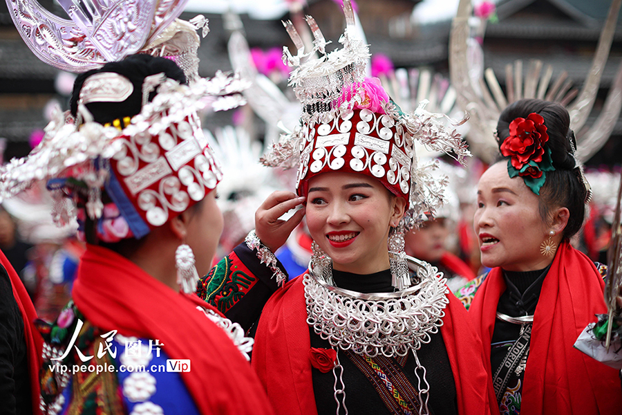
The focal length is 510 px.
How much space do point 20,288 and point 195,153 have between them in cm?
110

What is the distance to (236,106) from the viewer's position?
1.52 meters

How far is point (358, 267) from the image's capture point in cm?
213

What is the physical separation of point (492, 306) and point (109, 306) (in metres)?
1.80

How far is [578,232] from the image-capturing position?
2518mm

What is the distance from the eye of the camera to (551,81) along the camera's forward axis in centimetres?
1914

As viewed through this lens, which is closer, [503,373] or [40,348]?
[40,348]

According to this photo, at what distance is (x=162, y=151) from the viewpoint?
1.43 m

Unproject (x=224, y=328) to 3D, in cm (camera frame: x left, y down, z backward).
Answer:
(29, 41, -172)

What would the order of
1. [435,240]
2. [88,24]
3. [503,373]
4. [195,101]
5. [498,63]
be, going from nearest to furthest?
[195,101] < [88,24] < [503,373] < [435,240] < [498,63]

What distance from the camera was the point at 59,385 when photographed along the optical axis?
1476 mm

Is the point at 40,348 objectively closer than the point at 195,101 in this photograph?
No

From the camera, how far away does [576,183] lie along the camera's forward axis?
246 centimetres

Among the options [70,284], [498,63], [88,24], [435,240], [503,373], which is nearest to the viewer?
[88,24]

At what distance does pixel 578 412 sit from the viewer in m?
2.09

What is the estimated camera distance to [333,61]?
2.00 metres

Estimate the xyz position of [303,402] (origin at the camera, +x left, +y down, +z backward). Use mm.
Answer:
(27, 725, -1893)

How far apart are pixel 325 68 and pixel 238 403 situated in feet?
4.17

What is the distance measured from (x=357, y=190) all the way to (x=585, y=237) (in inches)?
347

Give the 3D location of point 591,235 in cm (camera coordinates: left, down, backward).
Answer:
(-480, 48, -873)

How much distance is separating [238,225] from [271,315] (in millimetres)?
3965

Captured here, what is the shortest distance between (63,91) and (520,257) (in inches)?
681
